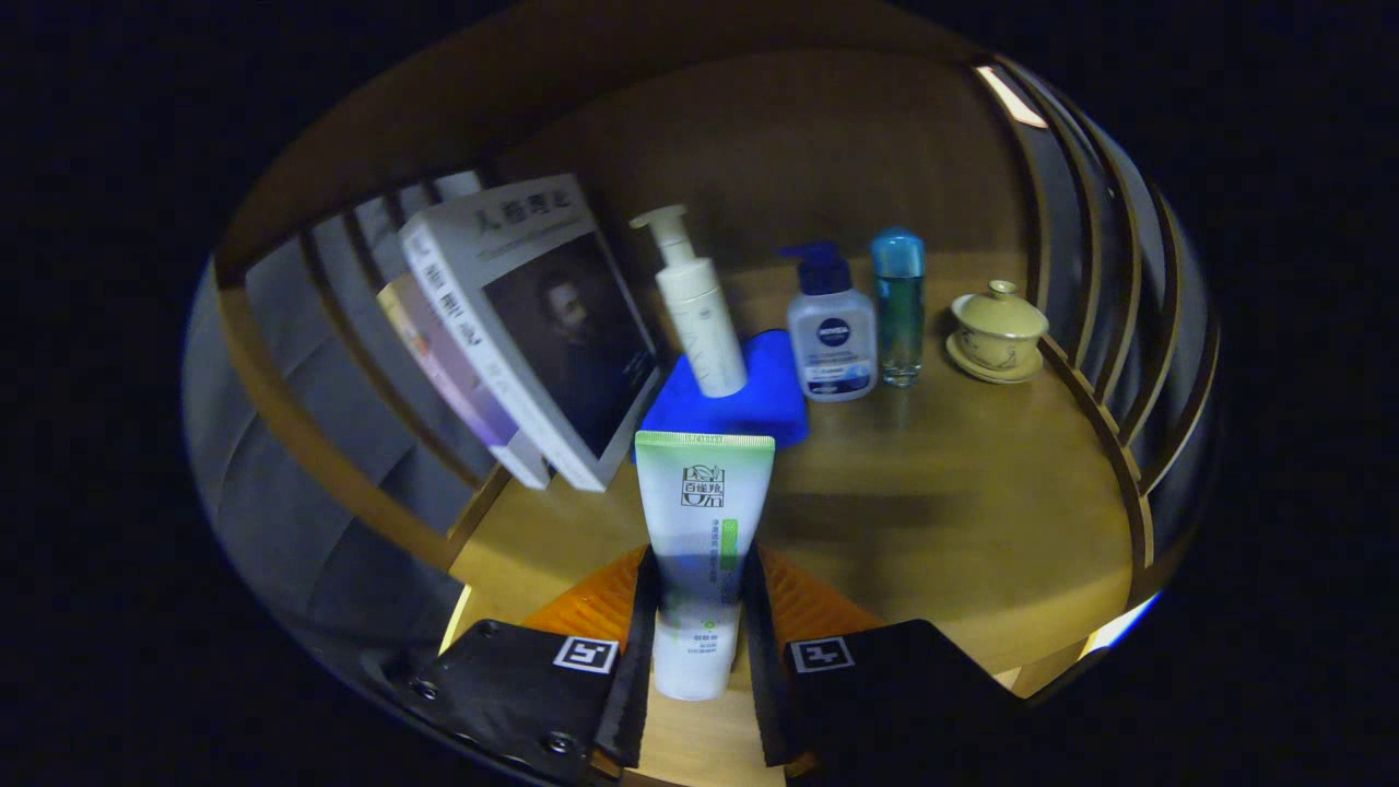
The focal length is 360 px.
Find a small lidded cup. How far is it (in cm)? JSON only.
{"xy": [997, 328], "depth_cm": 19.2}
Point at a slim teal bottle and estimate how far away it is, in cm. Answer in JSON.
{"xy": [898, 306], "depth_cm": 21.1}
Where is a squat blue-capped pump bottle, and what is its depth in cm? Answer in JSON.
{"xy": [833, 333], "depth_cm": 22.5}
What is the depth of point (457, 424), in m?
0.272
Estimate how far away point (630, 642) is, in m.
0.071
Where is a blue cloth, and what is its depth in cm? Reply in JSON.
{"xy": [765, 399], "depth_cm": 26.6}
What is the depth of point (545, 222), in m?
0.211
